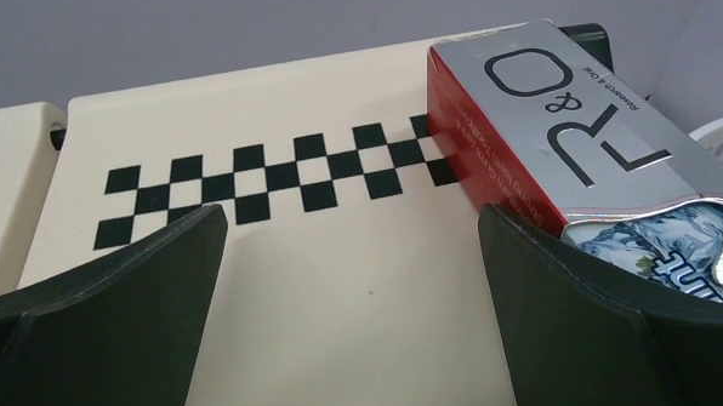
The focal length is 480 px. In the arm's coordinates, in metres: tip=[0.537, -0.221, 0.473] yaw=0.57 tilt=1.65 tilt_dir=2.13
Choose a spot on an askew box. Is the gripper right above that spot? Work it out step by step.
Askew box: pixel (542, 133)
Where the gripper would land: (350, 245)
Offset right in the picture ≈ 0.057 m
Offset up in the picture ≈ 0.006 m
Picture right, in the arm's axes = (cos(yaw), sin(yaw)) = (cos(0.57), sin(0.57)) = (0.842, 0.540)
Picture up, in the arm's axes = (-sin(yaw), cos(yaw)) = (-0.540, 0.842)
Move = offset right × picture right + offset up × picture up = 0.057 × (0.842, 0.540) + 0.006 × (-0.540, 0.842) = (0.045, 0.036) m
Target = tip + move = (0.537, -0.221) + (0.045, 0.036) = (0.582, -0.185) m
Length of the move = √(0.045² + 0.036²) = 0.058 m
Lined up (within 0.02 m)? 0.058 ≥ 0.02, so no
